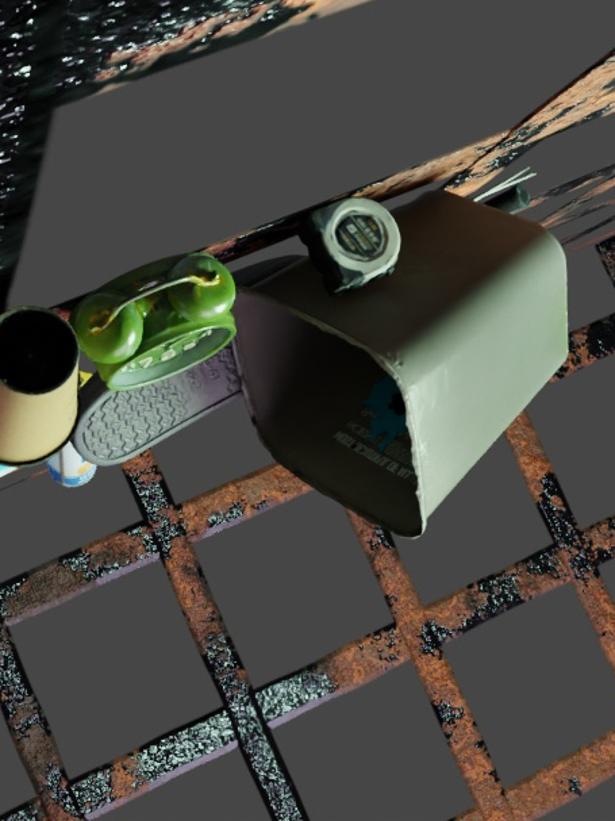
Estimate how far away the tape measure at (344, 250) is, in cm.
91.9
